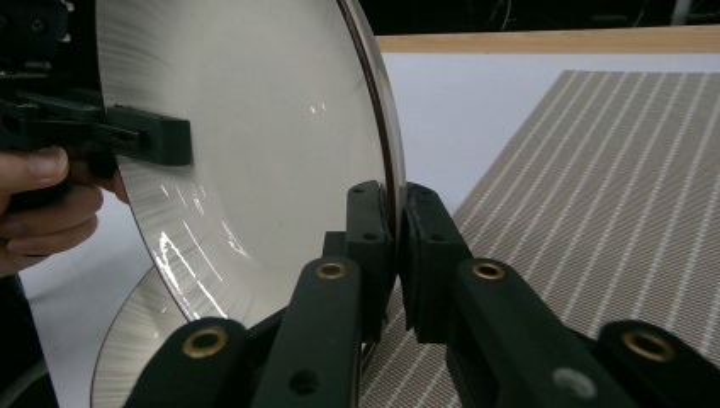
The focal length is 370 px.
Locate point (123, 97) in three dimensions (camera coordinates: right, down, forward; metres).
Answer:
(-0.117, -0.053, 0.182)

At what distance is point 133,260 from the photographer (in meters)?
0.33

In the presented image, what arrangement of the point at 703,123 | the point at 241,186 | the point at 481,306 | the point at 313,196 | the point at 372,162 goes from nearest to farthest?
the point at 481,306 → the point at 372,162 → the point at 313,196 → the point at 241,186 → the point at 703,123

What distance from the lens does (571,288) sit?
194 millimetres

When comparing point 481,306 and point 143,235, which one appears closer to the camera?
point 481,306

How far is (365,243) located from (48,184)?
182mm

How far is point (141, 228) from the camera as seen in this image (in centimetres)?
19.2

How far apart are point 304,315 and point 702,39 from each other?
45.1 centimetres

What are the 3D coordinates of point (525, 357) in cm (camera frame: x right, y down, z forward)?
(2.2, 2.0, 4.9)

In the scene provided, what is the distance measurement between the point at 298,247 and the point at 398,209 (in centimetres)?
7.6

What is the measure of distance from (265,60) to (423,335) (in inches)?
4.55

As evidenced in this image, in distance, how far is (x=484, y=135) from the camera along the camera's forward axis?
31.1cm

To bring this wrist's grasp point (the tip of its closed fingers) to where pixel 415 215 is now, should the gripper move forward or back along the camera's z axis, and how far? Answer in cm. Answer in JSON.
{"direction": "back", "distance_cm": 2.1}

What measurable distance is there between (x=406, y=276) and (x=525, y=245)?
0.16 metres

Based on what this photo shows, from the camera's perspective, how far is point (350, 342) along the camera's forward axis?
0.05 meters

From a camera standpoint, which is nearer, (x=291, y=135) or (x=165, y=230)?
(x=291, y=135)

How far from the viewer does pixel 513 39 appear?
0.45 metres

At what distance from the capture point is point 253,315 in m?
0.17

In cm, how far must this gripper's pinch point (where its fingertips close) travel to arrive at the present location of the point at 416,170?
20.1

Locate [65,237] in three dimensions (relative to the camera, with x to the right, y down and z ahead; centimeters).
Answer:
(-17.5, 1.9, 21.9)

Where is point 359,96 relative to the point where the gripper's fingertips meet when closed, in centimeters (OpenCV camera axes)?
(-0.9, -4.2, 0.3)

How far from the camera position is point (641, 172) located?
0.758 feet

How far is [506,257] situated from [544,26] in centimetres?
170.0

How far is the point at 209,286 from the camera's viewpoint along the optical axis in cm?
18.5

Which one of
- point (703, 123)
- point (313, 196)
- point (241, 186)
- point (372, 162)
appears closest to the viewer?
point (372, 162)

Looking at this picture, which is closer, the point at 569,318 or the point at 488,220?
the point at 569,318

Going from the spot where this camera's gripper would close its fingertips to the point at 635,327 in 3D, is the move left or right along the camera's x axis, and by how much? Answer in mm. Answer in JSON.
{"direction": "right", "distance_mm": 35}
